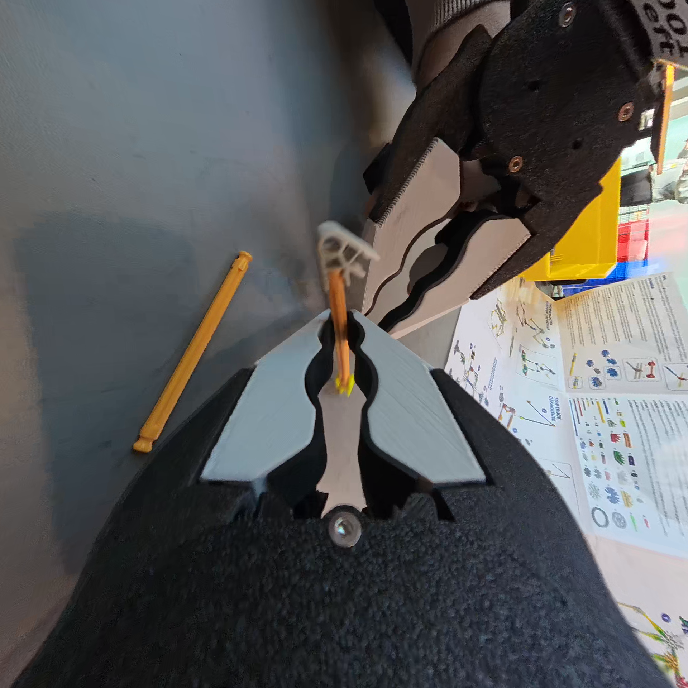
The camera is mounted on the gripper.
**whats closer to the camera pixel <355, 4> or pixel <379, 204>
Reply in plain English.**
Comparing how far pixel <355, 4> and pixel <379, 204> are from the camera, the nearer is pixel <379, 204>.

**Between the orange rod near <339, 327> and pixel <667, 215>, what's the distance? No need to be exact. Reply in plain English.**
The vector from the orange rod near <339, 327> to pixel <667, 215> has a length of 5877 mm.

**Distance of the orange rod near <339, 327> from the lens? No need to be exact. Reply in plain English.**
The orange rod near <339, 327> is at a depth of 129 mm.

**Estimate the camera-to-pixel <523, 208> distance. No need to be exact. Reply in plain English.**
Pixel <523, 208> appears at a camera distance of 136 mm.

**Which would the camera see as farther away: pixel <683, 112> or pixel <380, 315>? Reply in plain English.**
Checking pixel <683, 112> against pixel <380, 315>, the farther from the camera turns out to be pixel <683, 112>.

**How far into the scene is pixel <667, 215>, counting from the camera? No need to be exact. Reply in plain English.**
From the lens, pixel <667, 215> is about 3804 mm away.

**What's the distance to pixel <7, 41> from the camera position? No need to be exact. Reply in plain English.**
In this image, the depth of pixel <7, 41> is roughly 79 mm.

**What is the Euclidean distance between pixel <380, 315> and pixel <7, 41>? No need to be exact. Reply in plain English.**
Between pixel <380, 315> and pixel <7, 41>, the distance is 180 mm.

